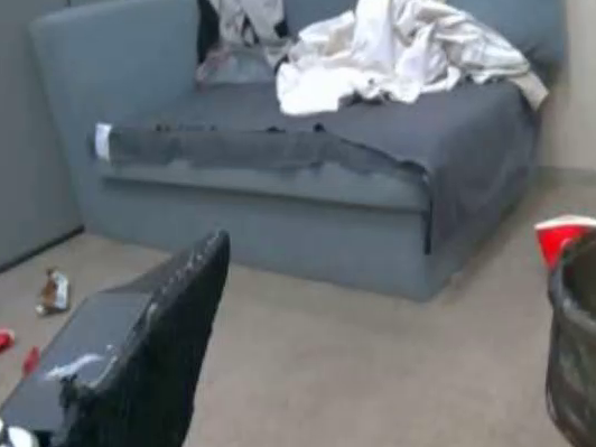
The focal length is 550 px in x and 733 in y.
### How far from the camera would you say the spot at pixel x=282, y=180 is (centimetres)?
About 132.8 cm.

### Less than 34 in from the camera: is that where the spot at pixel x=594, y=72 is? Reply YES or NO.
NO.

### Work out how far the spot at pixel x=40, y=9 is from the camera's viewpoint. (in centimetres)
It's roughly 189.8 cm from the lens.

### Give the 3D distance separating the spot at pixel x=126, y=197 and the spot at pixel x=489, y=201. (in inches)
Somewhere around 43.8 in.

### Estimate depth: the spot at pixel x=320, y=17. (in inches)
Roughly 74.1 in.

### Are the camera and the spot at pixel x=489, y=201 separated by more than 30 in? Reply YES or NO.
YES.

